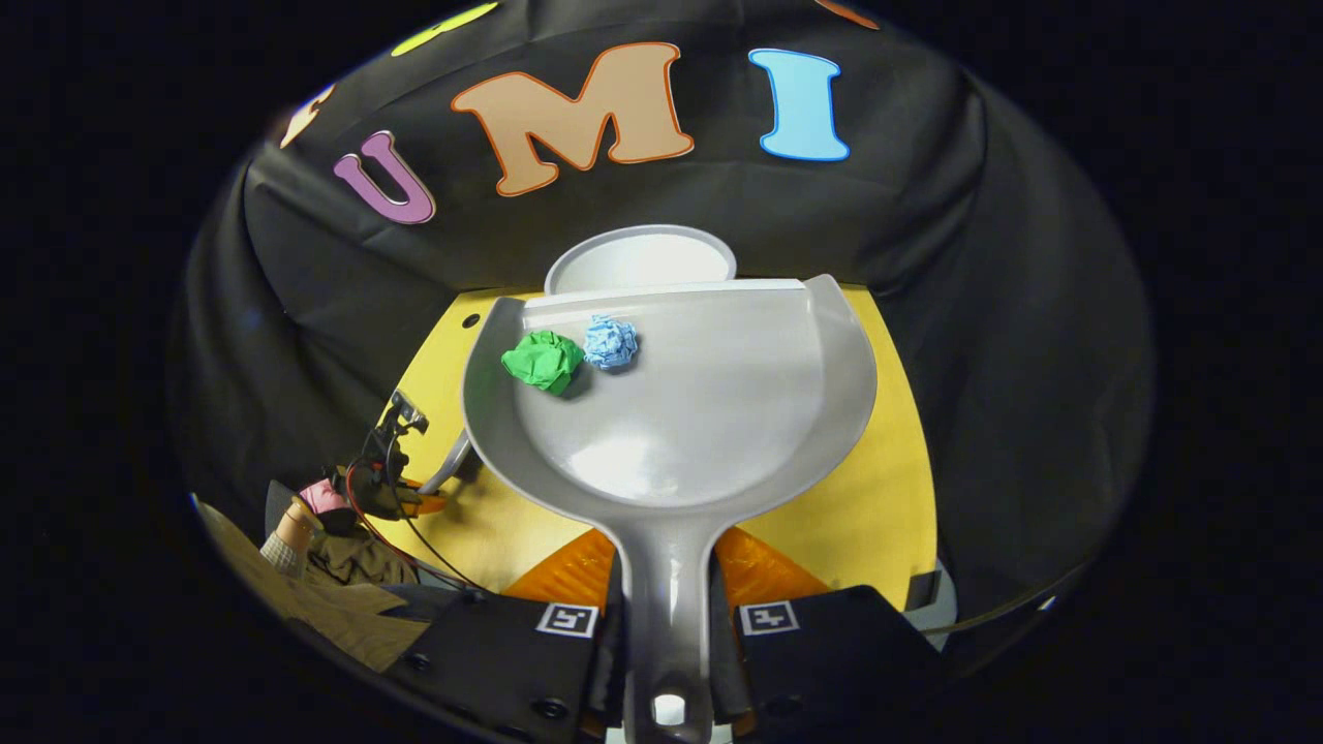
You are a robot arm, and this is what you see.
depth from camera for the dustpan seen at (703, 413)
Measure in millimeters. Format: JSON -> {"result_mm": 156}
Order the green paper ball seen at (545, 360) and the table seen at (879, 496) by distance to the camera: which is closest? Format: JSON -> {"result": "green paper ball"}
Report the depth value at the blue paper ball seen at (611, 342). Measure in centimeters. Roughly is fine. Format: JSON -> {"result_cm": 17}
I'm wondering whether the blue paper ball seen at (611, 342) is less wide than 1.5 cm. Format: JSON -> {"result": false}
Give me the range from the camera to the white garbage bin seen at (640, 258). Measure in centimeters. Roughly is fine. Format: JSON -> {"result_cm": 44}
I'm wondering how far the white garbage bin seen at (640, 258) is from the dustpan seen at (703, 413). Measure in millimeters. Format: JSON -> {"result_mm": 354}
